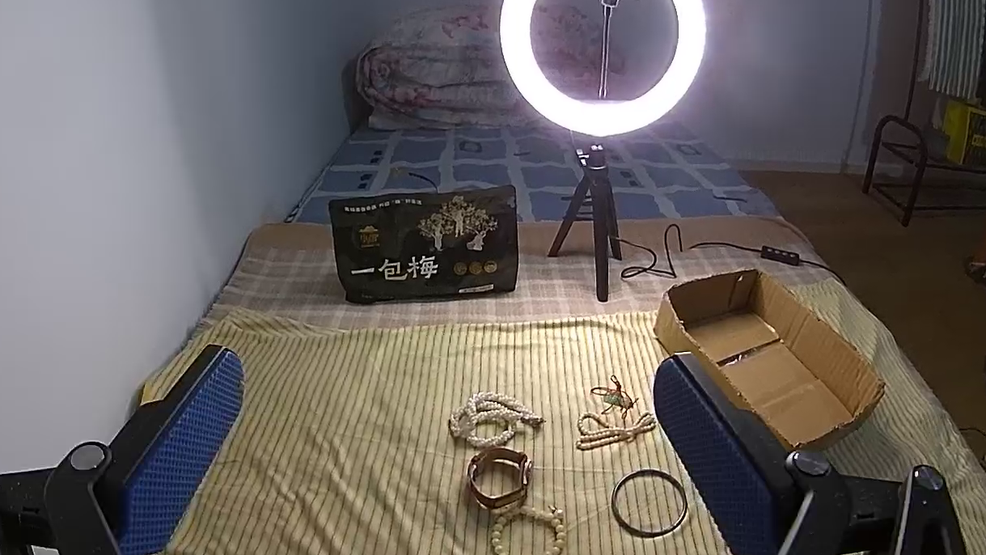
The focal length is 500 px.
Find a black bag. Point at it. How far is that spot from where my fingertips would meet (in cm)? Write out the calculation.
Where the fingertips would meet: at (441, 342), depth ≈ 13.1 cm
Black bag: at (423, 245), depth ≈ 64.3 cm
Ahead = object depth − fingertip depth = 64.3 − 13.1 = 51.2 cm
Right of the fingertips ≈ -2.4 cm
Down from the fingertips ≈ 0.9 cm
Straight-line distance = √(ahead² + right² + down²) = √(51.2² + (-2.4)² + 0.9²) = 51.3 cm
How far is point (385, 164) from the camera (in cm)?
118.8
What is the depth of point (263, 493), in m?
0.389
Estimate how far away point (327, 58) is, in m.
1.210
